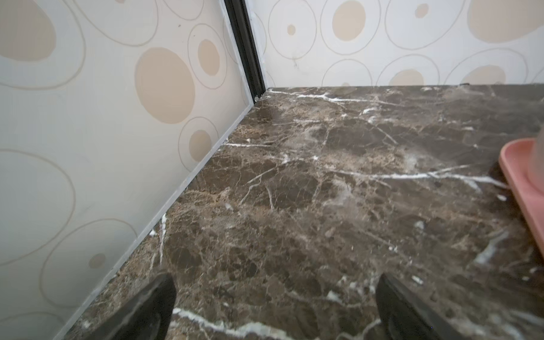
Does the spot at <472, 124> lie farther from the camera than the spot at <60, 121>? Yes
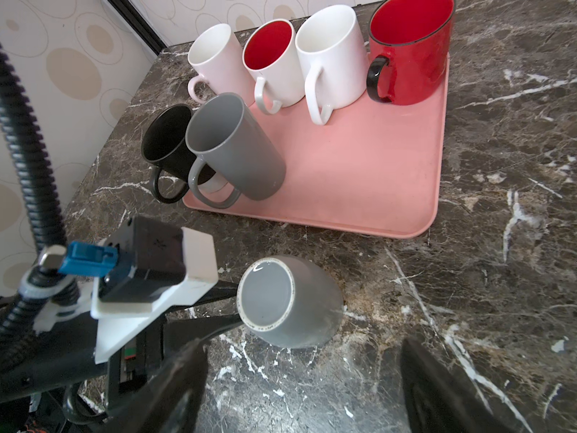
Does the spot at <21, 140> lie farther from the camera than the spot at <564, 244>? No
